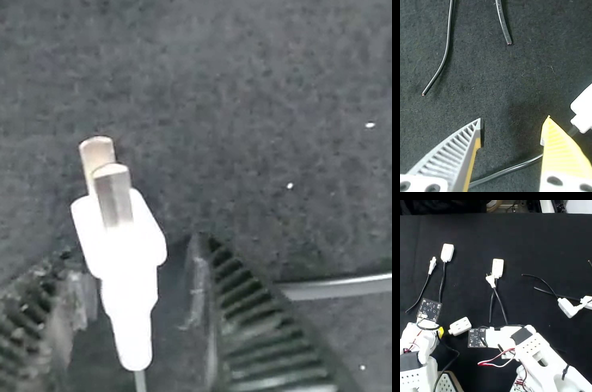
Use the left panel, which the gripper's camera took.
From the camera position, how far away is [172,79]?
4.06 inches

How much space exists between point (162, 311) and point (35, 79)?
2.34 inches

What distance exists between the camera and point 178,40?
10.0 cm

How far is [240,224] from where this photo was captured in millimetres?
119

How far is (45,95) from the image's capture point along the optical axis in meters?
0.099

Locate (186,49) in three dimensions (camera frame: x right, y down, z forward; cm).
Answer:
(-0.2, -2.7, 10.1)

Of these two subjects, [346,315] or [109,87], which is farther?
[346,315]

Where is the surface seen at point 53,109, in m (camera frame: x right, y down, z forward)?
(-0.027, -0.016, 0.100)

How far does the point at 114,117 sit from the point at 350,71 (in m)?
0.047

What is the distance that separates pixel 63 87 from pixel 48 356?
0.049 m

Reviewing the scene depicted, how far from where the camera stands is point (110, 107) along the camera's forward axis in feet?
0.337

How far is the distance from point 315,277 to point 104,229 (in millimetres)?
53

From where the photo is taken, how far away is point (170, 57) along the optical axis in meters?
0.101

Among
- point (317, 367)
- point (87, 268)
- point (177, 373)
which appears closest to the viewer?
point (317, 367)

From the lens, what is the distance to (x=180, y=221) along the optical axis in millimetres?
116

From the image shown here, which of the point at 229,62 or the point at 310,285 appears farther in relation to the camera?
the point at 310,285

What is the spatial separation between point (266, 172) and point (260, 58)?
0.024m

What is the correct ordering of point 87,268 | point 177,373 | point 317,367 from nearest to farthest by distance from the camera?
point 317,367, point 87,268, point 177,373

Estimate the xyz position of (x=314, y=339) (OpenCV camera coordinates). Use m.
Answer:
(0.020, 0.024, 0.096)

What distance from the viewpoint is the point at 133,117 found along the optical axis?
0.104m

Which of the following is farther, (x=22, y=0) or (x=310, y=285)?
(x=310, y=285)

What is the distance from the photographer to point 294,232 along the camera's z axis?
0.403ft
